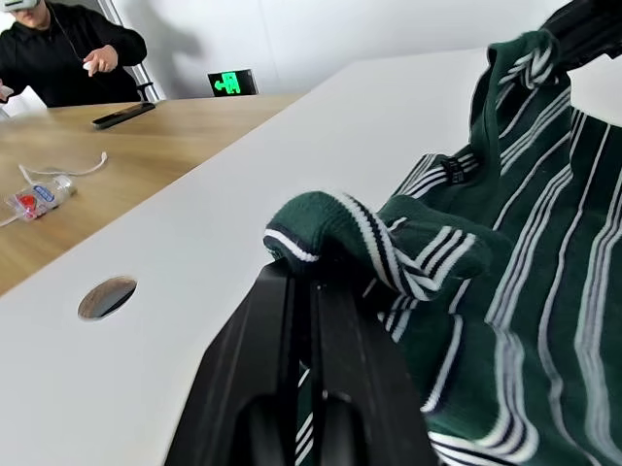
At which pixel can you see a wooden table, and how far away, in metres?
(118, 165), 0.514 metres

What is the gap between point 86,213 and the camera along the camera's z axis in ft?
1.28

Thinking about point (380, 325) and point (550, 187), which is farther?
point (550, 187)

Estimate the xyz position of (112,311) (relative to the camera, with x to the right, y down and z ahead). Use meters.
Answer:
(-0.163, 0.050, 0.238)

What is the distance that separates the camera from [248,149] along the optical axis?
0.45 metres

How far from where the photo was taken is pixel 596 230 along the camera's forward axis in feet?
0.62

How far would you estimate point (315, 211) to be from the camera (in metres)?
0.08

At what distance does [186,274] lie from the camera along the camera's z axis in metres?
0.25

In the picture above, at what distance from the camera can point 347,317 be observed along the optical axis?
0.207 ft

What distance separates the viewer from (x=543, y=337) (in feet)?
0.47

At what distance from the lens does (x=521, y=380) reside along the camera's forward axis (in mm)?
125

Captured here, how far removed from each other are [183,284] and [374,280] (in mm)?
212

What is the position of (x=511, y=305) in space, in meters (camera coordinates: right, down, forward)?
(0.105, 0.030, 0.156)

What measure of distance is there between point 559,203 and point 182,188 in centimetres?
39.4

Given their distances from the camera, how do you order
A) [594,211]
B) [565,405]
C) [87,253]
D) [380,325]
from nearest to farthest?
[380,325], [565,405], [594,211], [87,253]

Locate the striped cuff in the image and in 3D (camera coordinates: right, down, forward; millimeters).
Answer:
(321,234), at (2, -4, 73)

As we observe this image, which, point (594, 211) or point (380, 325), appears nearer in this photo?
point (380, 325)

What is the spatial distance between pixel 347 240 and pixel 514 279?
0.14 metres

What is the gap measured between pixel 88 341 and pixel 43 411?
0.05 metres
